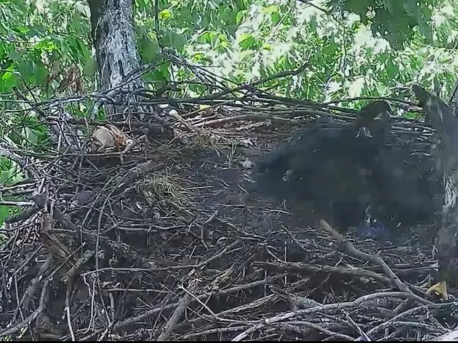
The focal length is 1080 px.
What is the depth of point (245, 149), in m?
4.133
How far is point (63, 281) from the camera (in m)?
3.187
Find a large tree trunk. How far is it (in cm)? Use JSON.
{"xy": [114, 34], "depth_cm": 459.8}
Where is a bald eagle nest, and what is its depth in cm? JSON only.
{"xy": [198, 242], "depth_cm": 343.3}
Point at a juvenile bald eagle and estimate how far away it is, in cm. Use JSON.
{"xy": [330, 166], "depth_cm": 374.4}
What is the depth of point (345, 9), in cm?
336.3
